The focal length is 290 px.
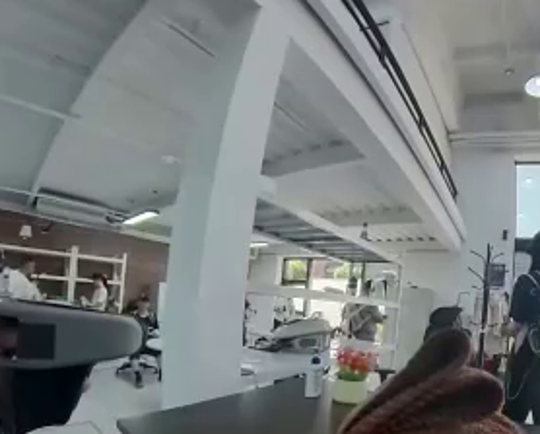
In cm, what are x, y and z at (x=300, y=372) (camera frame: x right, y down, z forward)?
(13.0, 83.8, 145.7)

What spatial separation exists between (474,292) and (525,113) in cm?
410.3

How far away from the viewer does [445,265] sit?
18.118 ft

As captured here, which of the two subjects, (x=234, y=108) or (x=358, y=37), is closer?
(x=234, y=108)

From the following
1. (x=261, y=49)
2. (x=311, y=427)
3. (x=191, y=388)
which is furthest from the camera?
(x=261, y=49)

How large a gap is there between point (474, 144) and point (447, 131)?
71.3 cm

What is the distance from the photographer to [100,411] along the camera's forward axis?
295.7cm

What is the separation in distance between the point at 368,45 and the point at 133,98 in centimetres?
210.0

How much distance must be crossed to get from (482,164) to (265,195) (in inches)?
256.22

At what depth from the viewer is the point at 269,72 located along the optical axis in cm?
140.8

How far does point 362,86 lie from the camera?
2.120 meters

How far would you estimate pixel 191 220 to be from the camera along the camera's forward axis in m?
1.182

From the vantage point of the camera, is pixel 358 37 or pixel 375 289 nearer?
pixel 358 37

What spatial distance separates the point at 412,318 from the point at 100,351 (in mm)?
6158

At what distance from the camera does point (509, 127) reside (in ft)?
16.485

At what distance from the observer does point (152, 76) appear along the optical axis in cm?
258.0

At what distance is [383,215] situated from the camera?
189.73 inches

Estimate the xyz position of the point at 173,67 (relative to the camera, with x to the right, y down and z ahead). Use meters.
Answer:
(-0.798, -1.206, 2.454)

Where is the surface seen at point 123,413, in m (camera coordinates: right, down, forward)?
(-1.883, 2.104, 2.964)

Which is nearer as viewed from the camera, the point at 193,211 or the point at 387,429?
the point at 387,429

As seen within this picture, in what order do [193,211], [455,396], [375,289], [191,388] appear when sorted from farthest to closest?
1. [375,289]
2. [193,211]
3. [191,388]
4. [455,396]

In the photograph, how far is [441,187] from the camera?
3.752m
